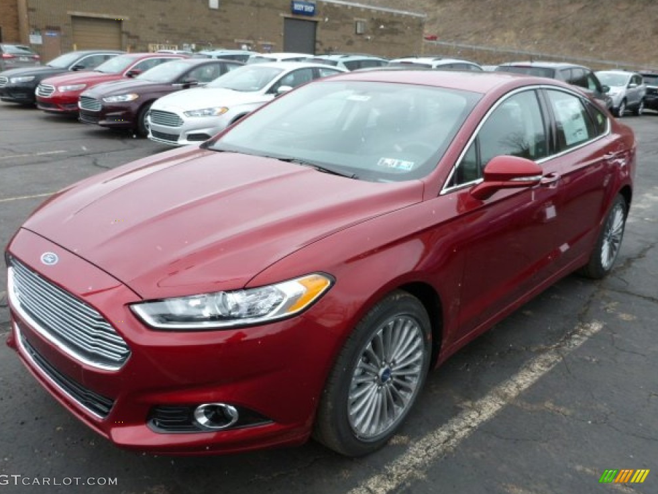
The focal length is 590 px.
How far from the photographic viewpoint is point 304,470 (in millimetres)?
2623

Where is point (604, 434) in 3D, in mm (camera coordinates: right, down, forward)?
(1403, 954, 3029)

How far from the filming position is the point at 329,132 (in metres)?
3.58

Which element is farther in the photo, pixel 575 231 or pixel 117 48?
pixel 117 48

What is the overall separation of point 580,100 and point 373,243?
3038 mm

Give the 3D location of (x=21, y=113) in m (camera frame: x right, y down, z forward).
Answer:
(-7.56, -3.29, 14.48)

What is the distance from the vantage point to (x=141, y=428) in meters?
2.22

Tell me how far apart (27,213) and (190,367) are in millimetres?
4912

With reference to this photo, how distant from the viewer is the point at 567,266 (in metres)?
4.33

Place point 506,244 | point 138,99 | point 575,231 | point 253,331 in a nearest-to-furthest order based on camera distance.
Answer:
1. point 253,331
2. point 506,244
3. point 575,231
4. point 138,99

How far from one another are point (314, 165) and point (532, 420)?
1782mm

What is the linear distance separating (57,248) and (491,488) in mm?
2131

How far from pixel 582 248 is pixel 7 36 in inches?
1392

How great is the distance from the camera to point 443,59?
19174mm

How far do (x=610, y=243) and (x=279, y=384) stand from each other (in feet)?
12.7

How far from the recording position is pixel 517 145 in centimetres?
361

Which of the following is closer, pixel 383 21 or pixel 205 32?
pixel 205 32

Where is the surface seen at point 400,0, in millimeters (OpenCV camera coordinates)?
(9440, -32451, 77727)

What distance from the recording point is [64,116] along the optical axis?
14.3 m

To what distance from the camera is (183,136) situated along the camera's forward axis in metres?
9.46

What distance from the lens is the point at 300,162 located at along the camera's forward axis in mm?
3316

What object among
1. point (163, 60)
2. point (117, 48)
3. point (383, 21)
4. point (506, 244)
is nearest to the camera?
point (506, 244)

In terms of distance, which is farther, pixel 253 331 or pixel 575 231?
pixel 575 231
